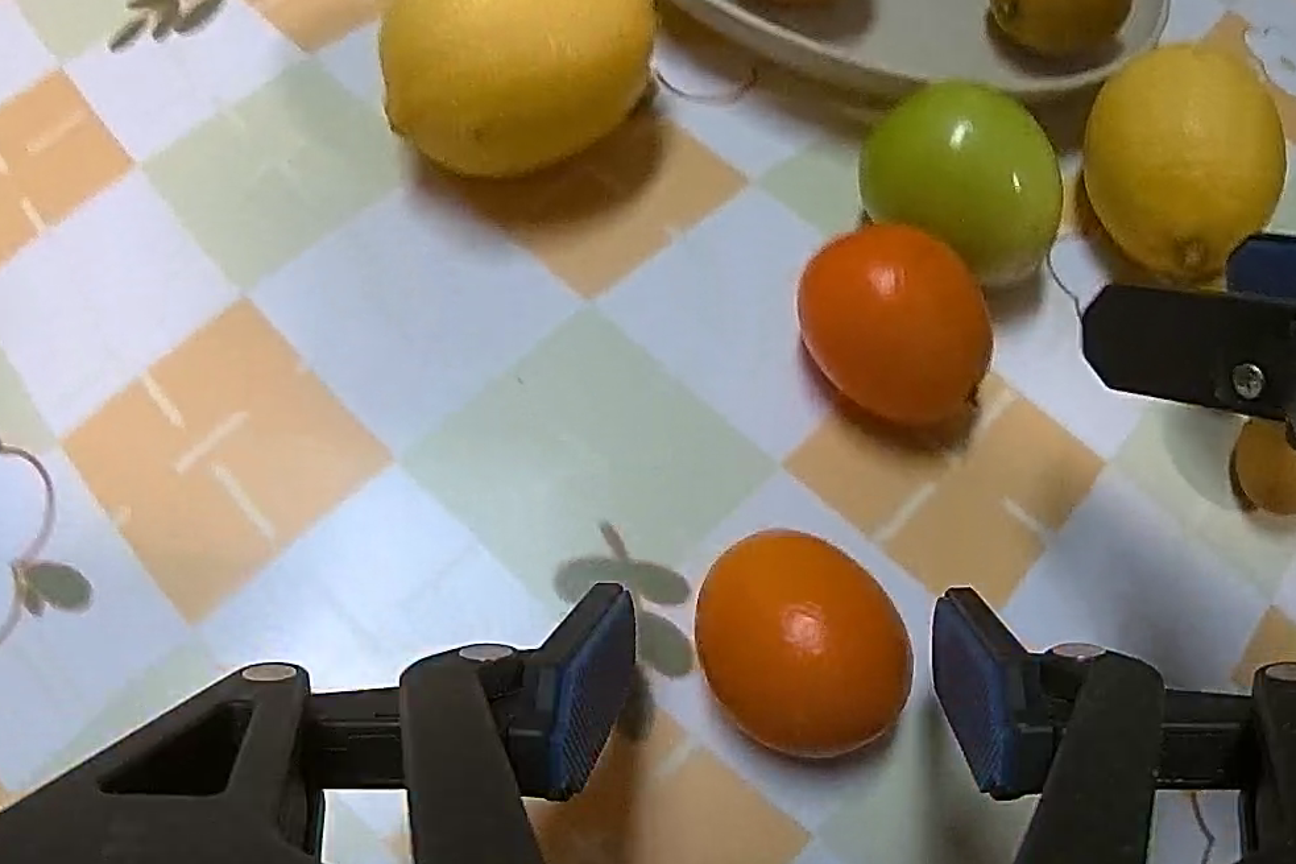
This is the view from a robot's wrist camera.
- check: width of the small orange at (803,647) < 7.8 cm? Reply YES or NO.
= YES
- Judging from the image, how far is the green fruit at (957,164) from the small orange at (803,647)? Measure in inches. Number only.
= 4.6
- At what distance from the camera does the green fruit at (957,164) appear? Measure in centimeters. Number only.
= 21.5
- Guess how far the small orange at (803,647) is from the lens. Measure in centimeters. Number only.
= 15.1
